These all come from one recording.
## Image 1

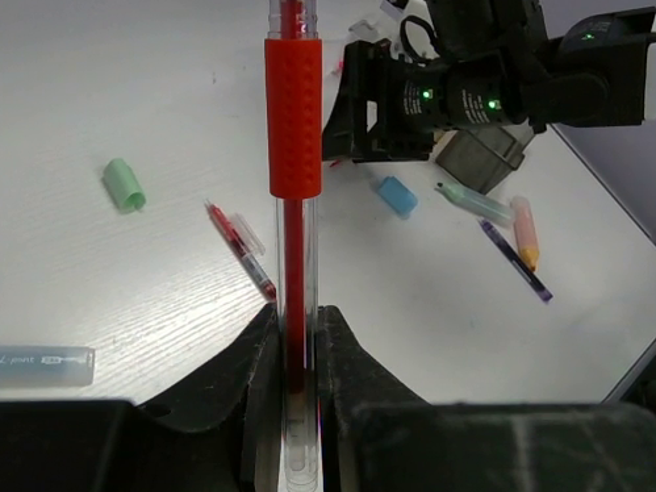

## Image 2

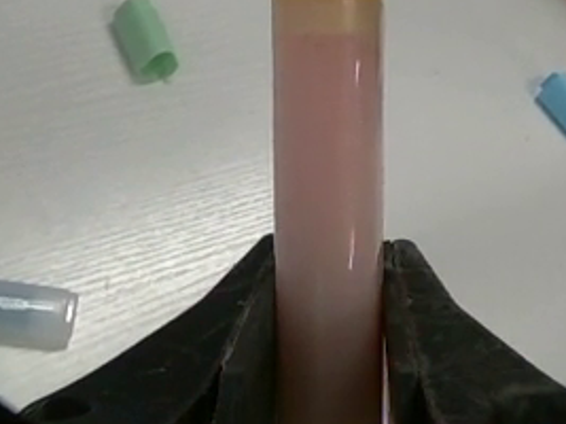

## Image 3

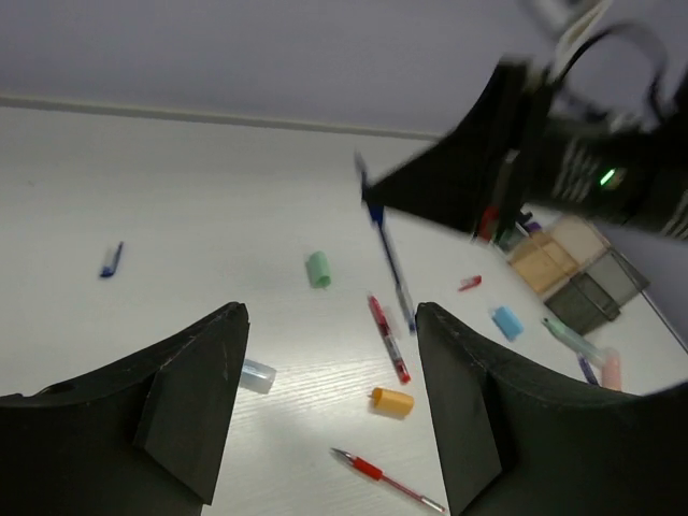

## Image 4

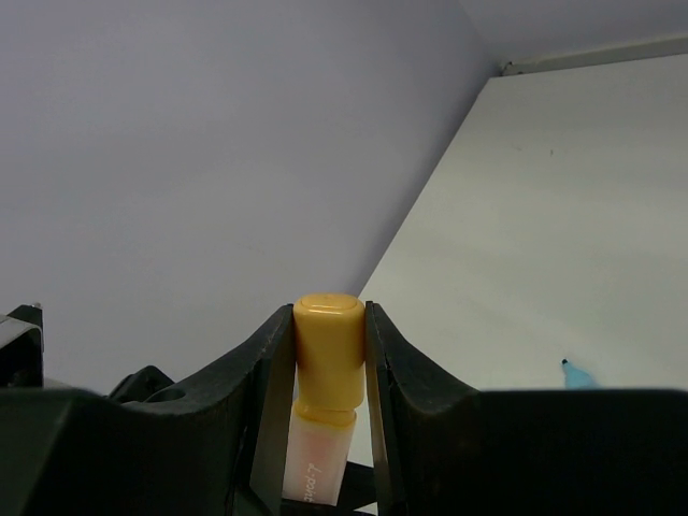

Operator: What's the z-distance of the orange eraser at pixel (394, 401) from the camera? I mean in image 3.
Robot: approximately 0.444 meters
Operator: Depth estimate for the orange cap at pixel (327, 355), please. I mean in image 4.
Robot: approximately 0.141 meters
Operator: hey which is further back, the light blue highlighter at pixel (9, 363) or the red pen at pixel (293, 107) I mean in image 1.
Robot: the light blue highlighter
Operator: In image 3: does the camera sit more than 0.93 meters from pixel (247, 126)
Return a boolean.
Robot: false
